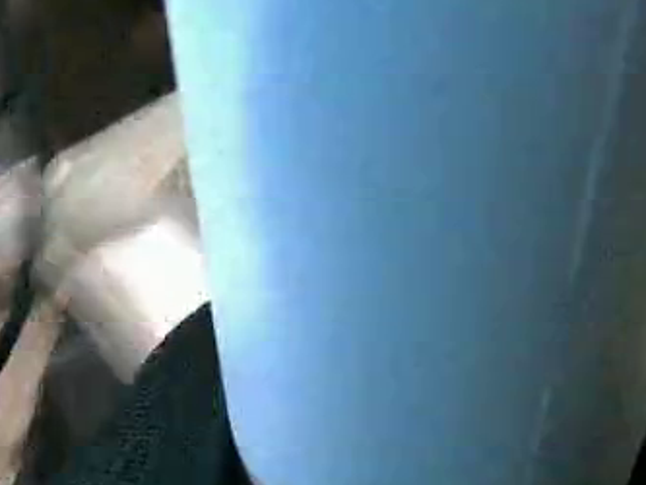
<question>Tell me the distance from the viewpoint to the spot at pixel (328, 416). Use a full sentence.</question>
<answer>Seen from the camera, the spot at pixel (328, 416) lies at a depth of 6.4 cm.</answer>
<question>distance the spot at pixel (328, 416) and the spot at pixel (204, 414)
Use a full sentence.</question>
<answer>Between the spot at pixel (328, 416) and the spot at pixel (204, 414), the distance is 1.9 cm.</answer>
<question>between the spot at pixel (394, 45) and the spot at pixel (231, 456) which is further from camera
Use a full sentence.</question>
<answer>Comparing the spot at pixel (394, 45) with the spot at pixel (231, 456), the object at greater depth is the spot at pixel (231, 456).</answer>
